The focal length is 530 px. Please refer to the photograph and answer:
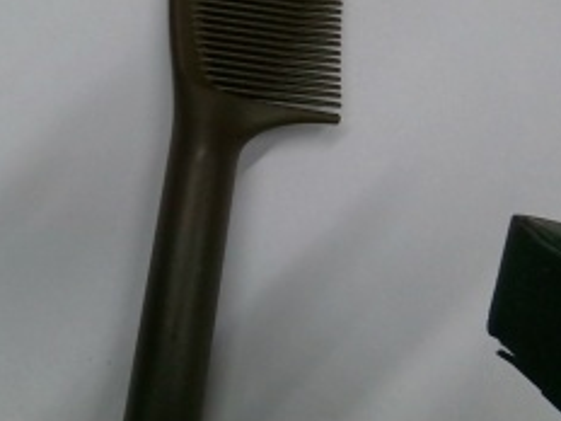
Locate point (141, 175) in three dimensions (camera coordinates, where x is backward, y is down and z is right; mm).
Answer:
(-146, -10, -40)

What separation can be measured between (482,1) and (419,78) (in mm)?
31

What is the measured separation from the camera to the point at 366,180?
0.15m

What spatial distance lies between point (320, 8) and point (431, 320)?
94mm

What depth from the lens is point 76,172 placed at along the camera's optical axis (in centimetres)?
14.5

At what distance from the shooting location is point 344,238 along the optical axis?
5.80 inches

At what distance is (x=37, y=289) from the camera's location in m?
0.14

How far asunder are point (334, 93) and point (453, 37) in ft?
0.12

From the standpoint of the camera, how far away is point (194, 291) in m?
0.13

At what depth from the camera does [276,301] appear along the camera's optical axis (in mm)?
142

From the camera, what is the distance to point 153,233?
14.3cm

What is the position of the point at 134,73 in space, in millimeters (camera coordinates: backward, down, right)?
(-152, -41, -43)

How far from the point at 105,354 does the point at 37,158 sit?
6.0cm

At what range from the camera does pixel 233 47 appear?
15.2cm

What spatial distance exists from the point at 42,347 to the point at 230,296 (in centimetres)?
5.4

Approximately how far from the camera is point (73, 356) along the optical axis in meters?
0.14

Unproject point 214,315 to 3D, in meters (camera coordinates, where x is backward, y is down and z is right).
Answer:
(-0.137, 0.028, -0.018)

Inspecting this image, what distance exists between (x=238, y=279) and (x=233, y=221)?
16mm
